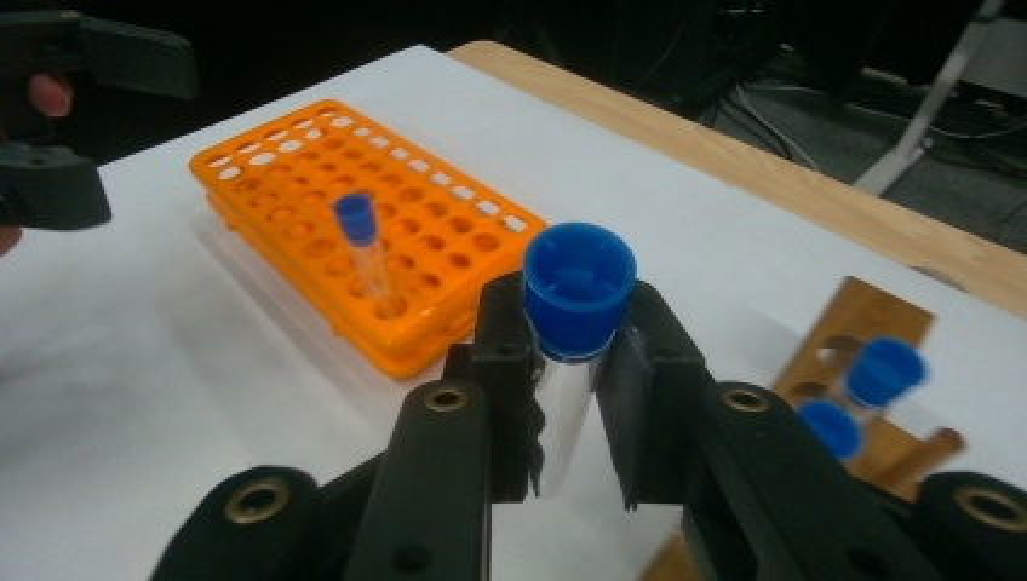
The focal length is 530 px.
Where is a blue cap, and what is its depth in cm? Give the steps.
Pixel: (580, 260)
Endpoints: (580, 223), (580, 357)
Span in pixels = 357 - 223 = 134 px
Physical span ≈ 1.8 cm
Distance from the camera = focal length * physical span / span in pixels = 530 * 1.8 / 134 = 7.1 cm
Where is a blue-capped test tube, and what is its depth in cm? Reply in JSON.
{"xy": [354, 211], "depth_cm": 21.6}
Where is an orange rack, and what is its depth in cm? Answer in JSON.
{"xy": [277, 175], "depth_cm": 36.3}
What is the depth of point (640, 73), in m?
1.530
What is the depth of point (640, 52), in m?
1.491
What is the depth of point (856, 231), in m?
0.403
